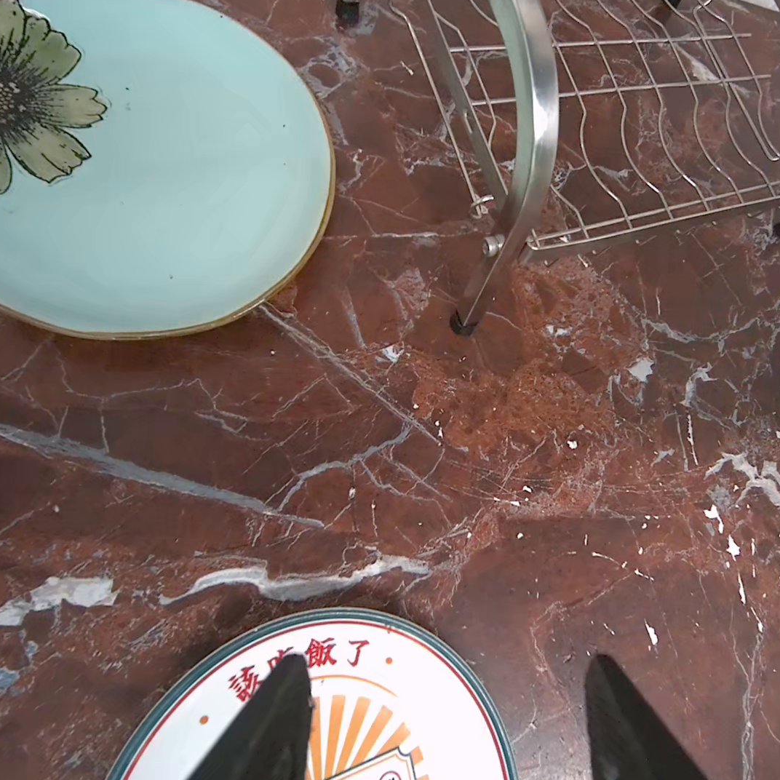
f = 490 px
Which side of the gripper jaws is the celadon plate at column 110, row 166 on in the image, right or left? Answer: Left
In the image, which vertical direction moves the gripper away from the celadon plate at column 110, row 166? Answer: Down
